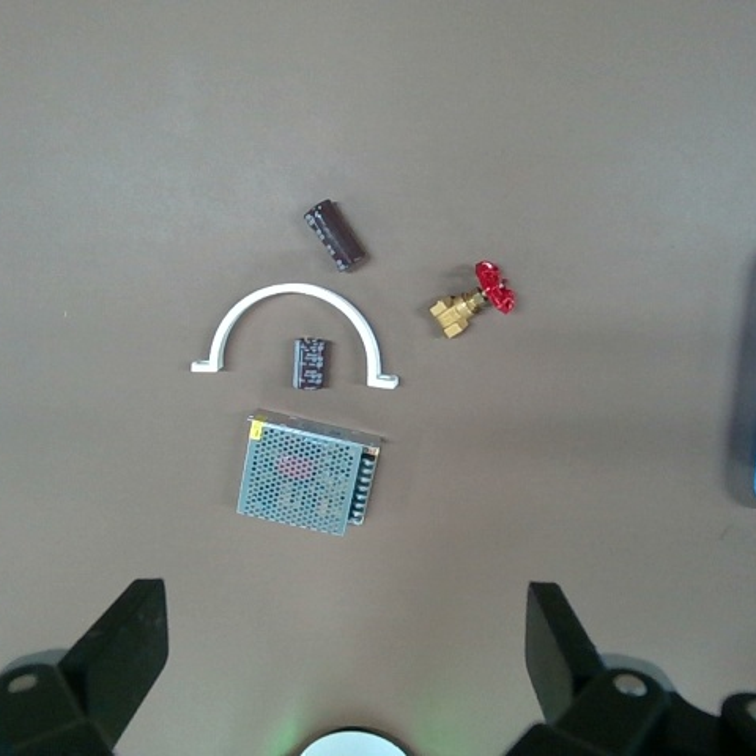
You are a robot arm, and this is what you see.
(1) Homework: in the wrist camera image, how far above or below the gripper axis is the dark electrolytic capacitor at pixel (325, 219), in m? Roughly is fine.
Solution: 0.18 meters up.
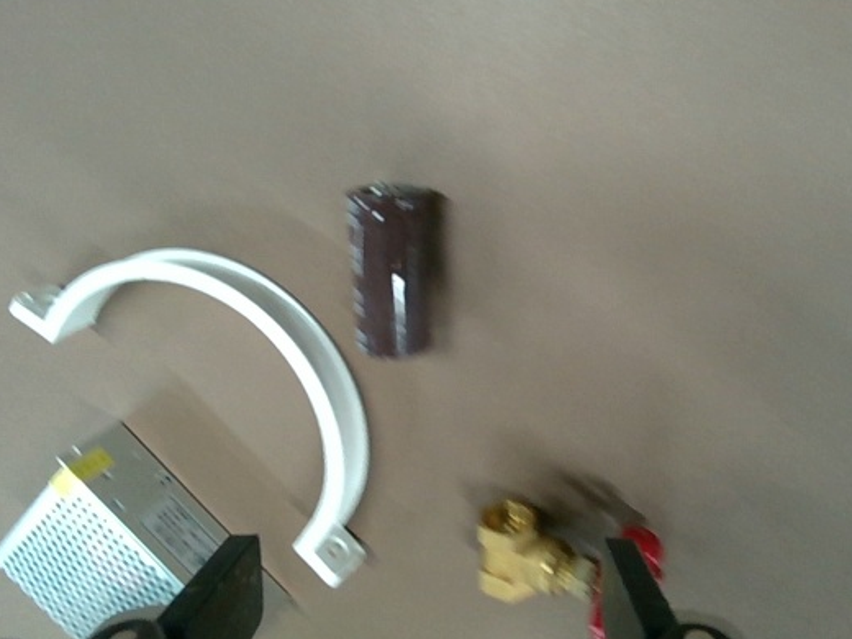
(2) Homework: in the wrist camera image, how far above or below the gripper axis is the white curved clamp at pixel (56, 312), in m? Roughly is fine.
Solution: 0.06 meters up.
